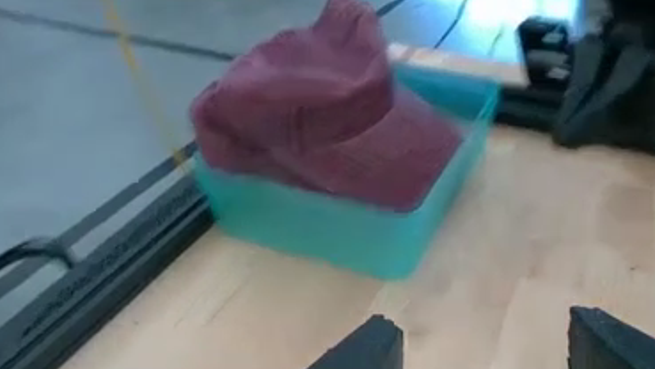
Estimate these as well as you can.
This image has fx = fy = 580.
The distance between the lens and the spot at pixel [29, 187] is 221.1 centimeters.
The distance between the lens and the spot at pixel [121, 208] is 205.4 centimeters.
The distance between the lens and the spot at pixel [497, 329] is 37.7 centimeters.
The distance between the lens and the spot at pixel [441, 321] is 38.7 centimeters.
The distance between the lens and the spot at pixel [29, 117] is 266.7 centimeters.
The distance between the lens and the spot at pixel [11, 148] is 245.3 centimeters.
